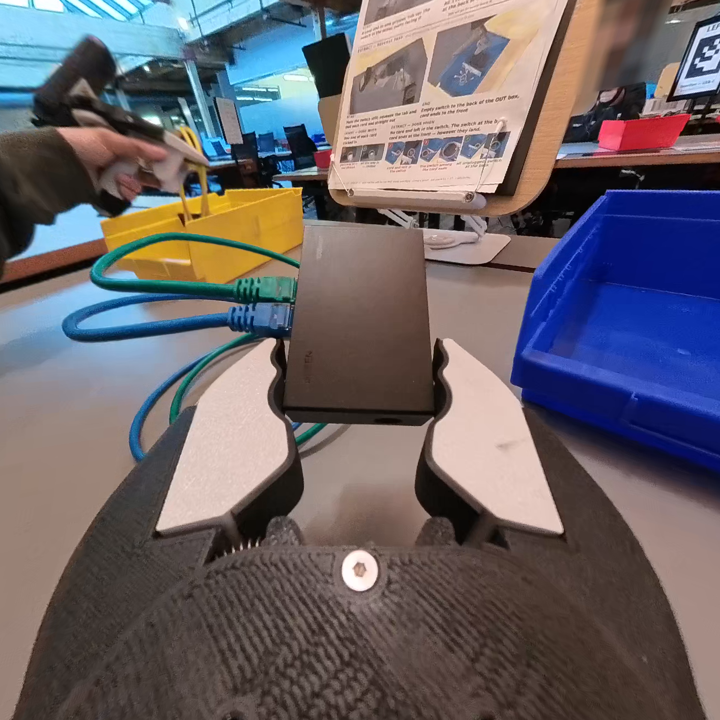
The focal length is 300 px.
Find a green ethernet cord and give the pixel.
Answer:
[265, 289]

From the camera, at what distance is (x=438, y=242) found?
539mm

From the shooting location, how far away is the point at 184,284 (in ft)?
0.428

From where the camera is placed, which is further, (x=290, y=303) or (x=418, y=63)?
(x=418, y=63)

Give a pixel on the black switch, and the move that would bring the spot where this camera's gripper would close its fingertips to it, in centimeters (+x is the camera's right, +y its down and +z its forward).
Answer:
(360, 311), offset (0.0, -1.1, -2.7)

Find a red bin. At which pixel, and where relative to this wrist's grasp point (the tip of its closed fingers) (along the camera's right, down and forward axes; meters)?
(639, 130), offset (1.123, -0.914, 1.070)

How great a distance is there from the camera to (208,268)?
0.458 m

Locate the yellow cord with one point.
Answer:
(202, 187)

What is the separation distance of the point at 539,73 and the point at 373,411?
1.500ft

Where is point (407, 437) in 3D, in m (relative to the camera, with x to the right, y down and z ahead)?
(0.035, 0.056, 0.220)

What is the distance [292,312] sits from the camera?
0.124m

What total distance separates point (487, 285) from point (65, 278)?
30.98 inches

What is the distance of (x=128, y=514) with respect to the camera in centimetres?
6.2

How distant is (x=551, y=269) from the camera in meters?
0.204

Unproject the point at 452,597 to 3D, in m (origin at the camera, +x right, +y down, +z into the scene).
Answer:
(0.014, 0.037, 0.047)

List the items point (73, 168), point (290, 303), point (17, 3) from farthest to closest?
point (17, 3), point (73, 168), point (290, 303)

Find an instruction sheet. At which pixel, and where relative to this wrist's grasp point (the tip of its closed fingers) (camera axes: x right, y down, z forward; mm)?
(440, 97), offset (106, -340, 256)

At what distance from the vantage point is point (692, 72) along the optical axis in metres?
1.575

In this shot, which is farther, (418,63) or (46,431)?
(418,63)

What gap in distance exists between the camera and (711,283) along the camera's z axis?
0.319m

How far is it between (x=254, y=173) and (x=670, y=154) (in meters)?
3.601

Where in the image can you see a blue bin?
[623,331]

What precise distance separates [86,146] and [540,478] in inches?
21.02
